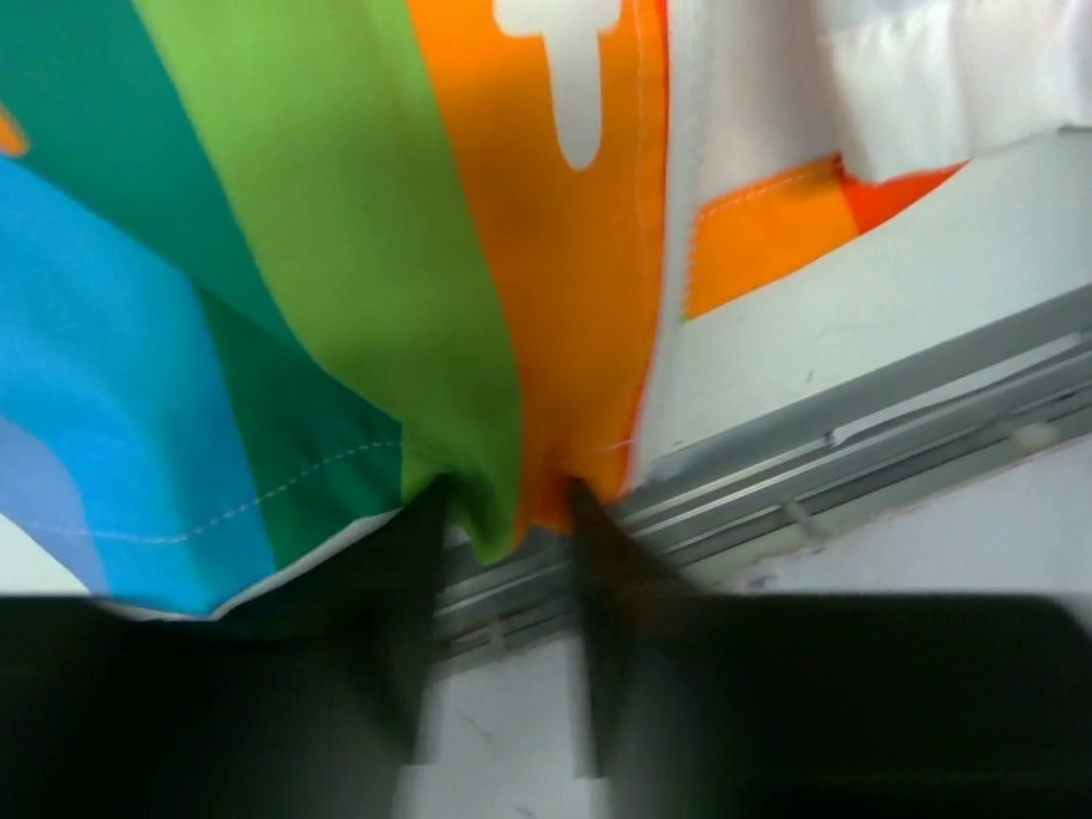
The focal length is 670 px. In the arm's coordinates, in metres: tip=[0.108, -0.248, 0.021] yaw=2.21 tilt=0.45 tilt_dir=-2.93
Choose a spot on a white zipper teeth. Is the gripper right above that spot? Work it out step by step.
White zipper teeth: pixel (673, 289)
Where the gripper would land: (509, 491)
Gap right in the picture ~ 0.036 m
Gap up in the picture ~ 0.043 m
Picture right, in the arm's axes = (cos(yaw), sin(yaw)) = (cos(2.21), sin(2.21)) = (-0.597, 0.803)
Picture up, in the arm's axes = (-sin(yaw), cos(yaw)) = (-0.803, -0.597)
Move = gap right * picture right + gap up * picture up = 0.036 * (-0.597, 0.803) + 0.043 * (-0.803, -0.597) = (-0.056, 0.003) m
Goal = tip + move = (0.108, -0.248) + (-0.056, 0.003) = (0.052, -0.245) m
Length of the move = sqrt((-0.056)**2 + 0.003**2) = 0.056 m
Lined up (within 0.02 m)? 0.056 >= 0.02, so no
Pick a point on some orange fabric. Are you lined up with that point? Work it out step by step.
Orange fabric: pixel (775, 226)
Where the gripper would land: (509, 491)
Gap right in the picture ~ 0.057 m
Gap up in the picture ~ 0.055 m
Picture right, in the arm's axes = (cos(yaw), sin(yaw)) = (cos(2.21), sin(2.21)) = (-0.597, 0.803)
Picture up, in the arm's axes = (-sin(yaw), cos(yaw)) = (-0.803, -0.597)
Move = gap right * picture right + gap up * picture up = 0.057 * (-0.597, 0.803) + 0.055 * (-0.803, -0.597) = (-0.078, 0.013) m
Goal = tip + move = (0.108, -0.248) + (-0.078, 0.013) = (0.030, -0.235) m
Length of the move = sqrt((-0.078)**2 + 0.013**2) = 0.079 m
Lined up (within 0.02 m)? 0.079 >= 0.02, so no
